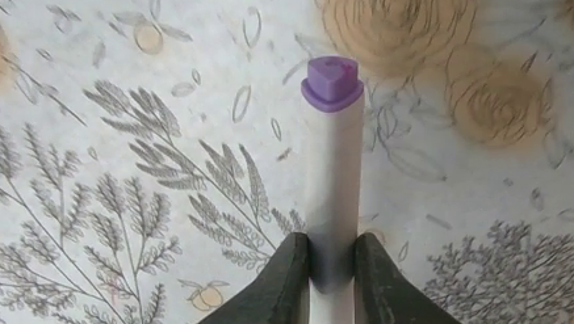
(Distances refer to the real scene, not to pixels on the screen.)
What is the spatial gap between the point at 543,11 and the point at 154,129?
0.126 metres

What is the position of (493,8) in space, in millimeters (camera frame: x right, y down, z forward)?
(57, -43, 154)

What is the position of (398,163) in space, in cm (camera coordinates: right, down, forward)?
(3.6, 0.0, 17.9)

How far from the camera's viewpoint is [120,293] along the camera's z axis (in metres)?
0.229

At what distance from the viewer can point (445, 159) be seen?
175mm

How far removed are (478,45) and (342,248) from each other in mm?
71

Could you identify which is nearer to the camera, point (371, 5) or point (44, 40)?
point (371, 5)

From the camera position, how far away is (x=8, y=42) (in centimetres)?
19.2

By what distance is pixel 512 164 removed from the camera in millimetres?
171

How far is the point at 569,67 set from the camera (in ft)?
0.510

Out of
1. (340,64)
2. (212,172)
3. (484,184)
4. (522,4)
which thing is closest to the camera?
(340,64)

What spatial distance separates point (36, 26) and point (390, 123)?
11.6 centimetres

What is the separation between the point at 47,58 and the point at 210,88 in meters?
0.055

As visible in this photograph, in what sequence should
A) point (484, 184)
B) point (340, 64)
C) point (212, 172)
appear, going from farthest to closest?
1. point (212, 172)
2. point (484, 184)
3. point (340, 64)

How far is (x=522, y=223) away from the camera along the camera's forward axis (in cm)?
17.8

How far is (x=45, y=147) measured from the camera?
207mm

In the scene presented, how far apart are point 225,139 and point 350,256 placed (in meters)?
0.066

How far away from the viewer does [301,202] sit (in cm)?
19.4

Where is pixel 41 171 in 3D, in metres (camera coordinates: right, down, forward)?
(-0.088, 0.003, 0.212)

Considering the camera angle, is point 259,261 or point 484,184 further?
point 259,261

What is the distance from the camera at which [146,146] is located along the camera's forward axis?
0.649ft

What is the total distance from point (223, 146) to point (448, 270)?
0.088m
